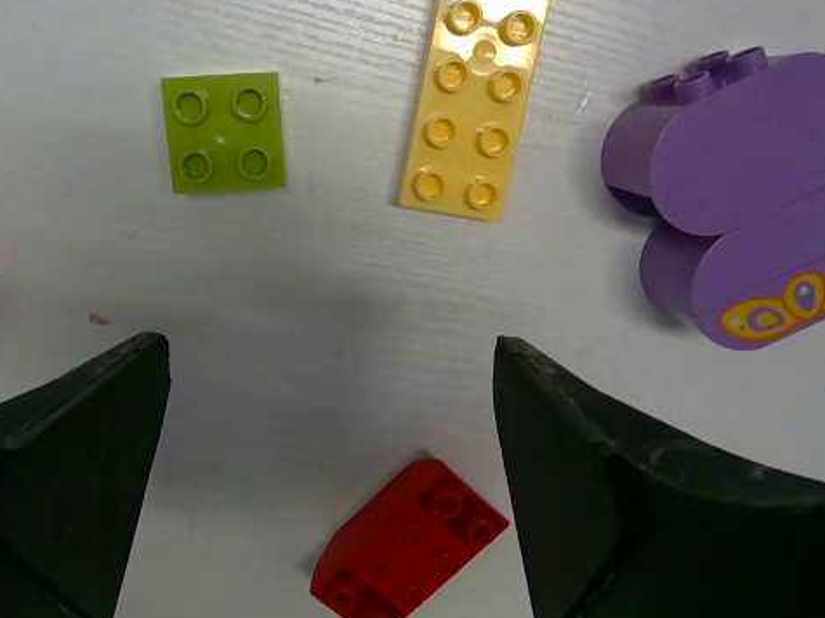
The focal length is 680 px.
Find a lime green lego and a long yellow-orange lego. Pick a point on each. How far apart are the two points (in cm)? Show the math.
Lime green lego: at (221, 131), depth ≈ 18.6 cm
Long yellow-orange lego: at (487, 39), depth ≈ 19.5 cm
Offset across the image ≈ 8.0 cm
Depth offset = 19.5 - 18.6 = 0.9 cm
Total distance = sqrt(offset across the image^2 + depth offset^2) = sqrt(8.0^2 + 0.9^2) = 8.1 cm
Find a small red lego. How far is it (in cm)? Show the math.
Pixel: (409, 547)
Edge pixels: (333, 610), (468, 485)
Size in pixels = sqrt((468 - 333)^2 + (610 - 485)^2) = 184 px
Physical size ≈ 6.1 cm
Distance from the camera = focal length * physical size / size in pixels = 680 * 6.1 / 184 = 22.5 cm
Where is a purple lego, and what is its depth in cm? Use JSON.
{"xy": [756, 195], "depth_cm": 18.7}
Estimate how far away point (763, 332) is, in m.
0.20
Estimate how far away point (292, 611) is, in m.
0.25
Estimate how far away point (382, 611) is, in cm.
22.9
